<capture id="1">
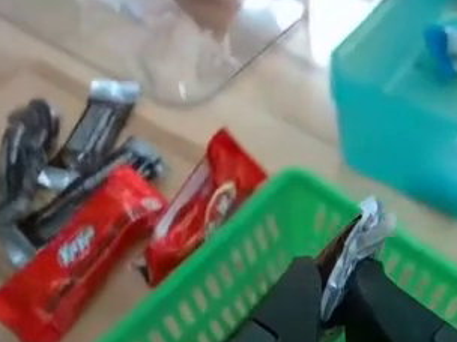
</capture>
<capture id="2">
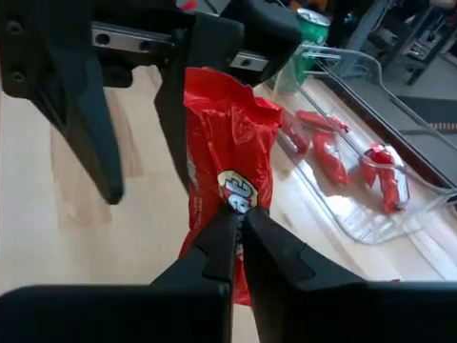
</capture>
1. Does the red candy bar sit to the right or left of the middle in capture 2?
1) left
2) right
2
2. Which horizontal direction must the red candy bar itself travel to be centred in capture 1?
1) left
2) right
2
